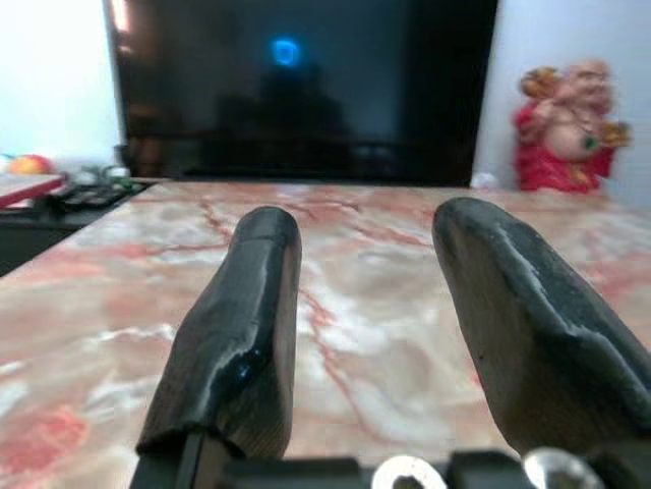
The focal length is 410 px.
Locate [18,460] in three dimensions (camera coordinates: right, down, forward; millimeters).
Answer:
(-160, 116, 213)

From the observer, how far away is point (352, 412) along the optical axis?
25.5cm

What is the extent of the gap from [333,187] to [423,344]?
0.546 meters

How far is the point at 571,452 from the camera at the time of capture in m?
0.068

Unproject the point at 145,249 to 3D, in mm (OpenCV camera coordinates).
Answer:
(-217, 13, 495)

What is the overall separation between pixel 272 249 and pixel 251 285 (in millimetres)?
12

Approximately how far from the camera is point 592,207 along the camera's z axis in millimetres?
804

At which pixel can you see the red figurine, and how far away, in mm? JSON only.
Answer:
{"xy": [561, 126], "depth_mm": 1181}

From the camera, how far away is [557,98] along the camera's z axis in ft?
3.880

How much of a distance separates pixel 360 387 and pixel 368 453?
0.054 metres

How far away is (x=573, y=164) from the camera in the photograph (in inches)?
47.48

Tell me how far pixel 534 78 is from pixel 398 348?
1190 millimetres

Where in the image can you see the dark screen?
(296, 83)

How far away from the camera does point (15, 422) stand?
0.779ft

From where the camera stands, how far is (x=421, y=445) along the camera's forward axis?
23.1 cm

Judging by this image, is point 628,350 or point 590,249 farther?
point 590,249

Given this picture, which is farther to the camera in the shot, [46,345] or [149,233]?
[149,233]

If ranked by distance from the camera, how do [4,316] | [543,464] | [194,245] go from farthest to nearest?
[194,245]
[4,316]
[543,464]

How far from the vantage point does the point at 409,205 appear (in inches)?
28.68
